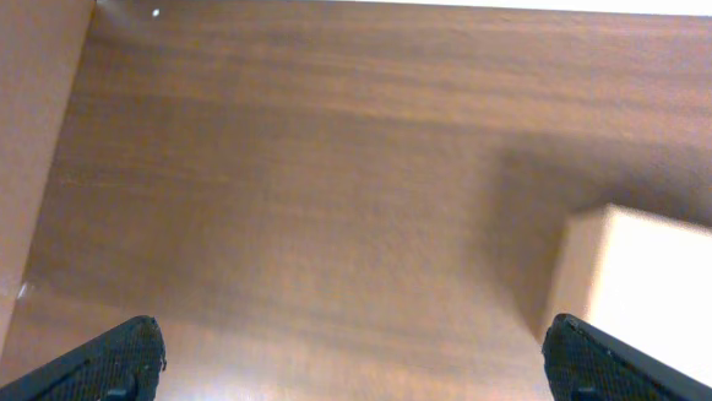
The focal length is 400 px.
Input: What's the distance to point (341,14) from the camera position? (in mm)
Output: 498 millimetres
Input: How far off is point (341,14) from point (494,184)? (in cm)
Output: 28.3 centimetres
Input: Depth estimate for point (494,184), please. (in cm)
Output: 43.7 centimetres
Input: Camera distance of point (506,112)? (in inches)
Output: 17.6 inches
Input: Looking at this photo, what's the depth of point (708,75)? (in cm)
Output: 41.7 centimetres
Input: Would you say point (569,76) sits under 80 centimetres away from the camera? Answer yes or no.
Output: yes
